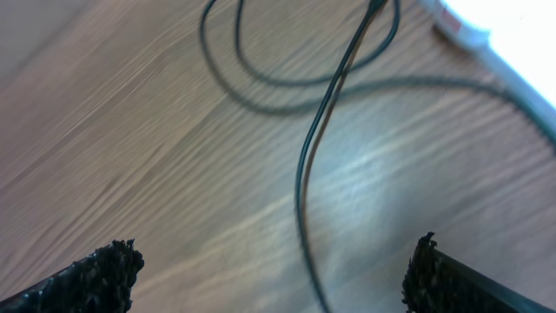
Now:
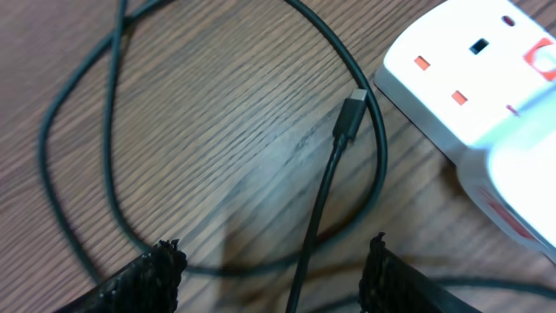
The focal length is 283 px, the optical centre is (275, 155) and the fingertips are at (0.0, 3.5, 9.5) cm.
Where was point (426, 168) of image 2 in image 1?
[422, 27]
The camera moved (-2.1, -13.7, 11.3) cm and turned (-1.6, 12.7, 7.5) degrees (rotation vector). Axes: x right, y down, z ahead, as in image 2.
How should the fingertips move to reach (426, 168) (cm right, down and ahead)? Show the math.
In image 1: (422, 27)
Lens distortion: small
Without the rotation = (422, 27) rotated by (1.6, -12.7, -7.5) degrees = (334, 15)
Shift in y = 15 - 168 = -153 px
Pixels from centre = 15 - 155 = -140 px
Depth = (focal length · move down - pixels from centre · move ahead) / shift = (283 · (-13.7) - (-140) · 11.3) / (-153) = (-3877.1 - (-1582)) / (-153) = -2295.1 / (-153) = 15.0 cm
Right of the camera = (x - centre x) · depth / focal length = (426 - 275) · 15.0 / 283 = 8.0 cm
Down from the camera = (y - centre y) · depth / focal length = (168 - 155) · 15.0 / 283 = 0.7 cm
Offset = (right, down, depth) - fingertips = (8.0, 0.7, 15.0) - (0.0, 3.5, 9.5) = (8.0, -2.8, 5.5) cm
Between the fingers? no
